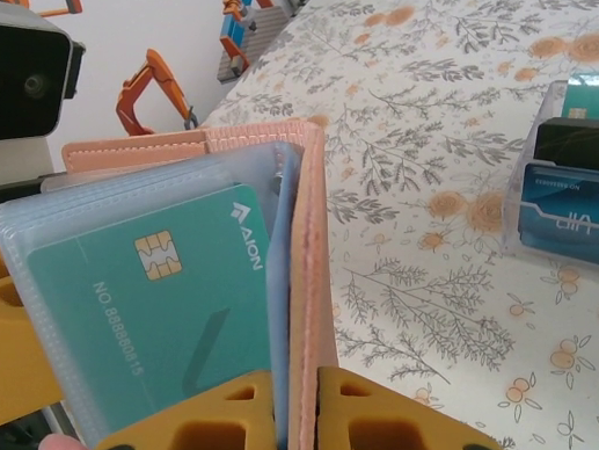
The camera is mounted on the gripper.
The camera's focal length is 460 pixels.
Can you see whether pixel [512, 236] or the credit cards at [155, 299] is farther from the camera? Pixel [512, 236].
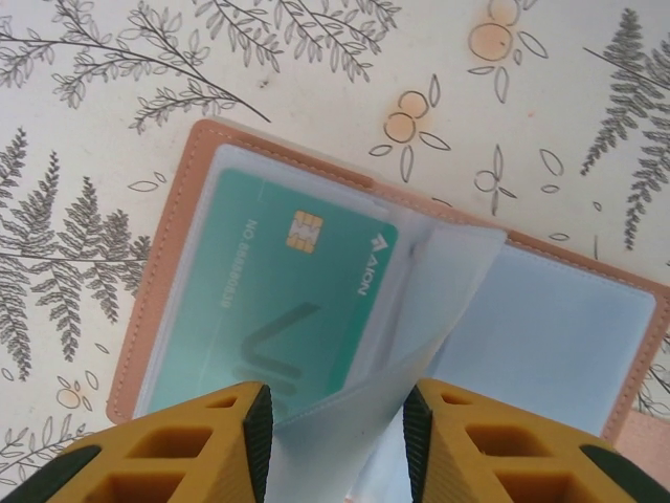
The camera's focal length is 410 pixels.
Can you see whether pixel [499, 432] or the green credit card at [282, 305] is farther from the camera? The green credit card at [282, 305].
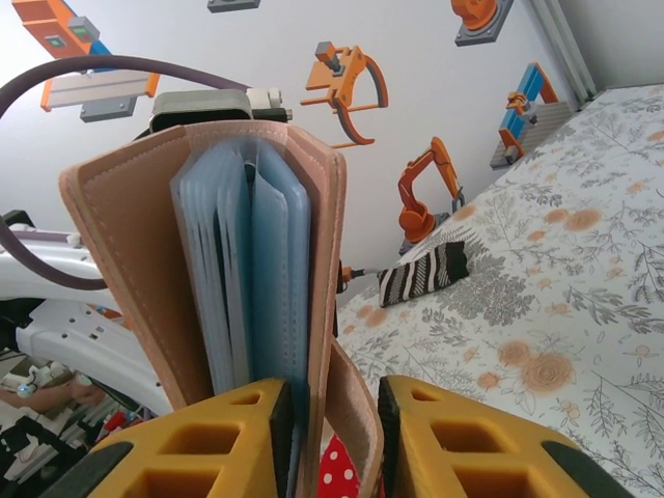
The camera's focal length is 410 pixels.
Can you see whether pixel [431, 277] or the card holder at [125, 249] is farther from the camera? Pixel [431, 277].
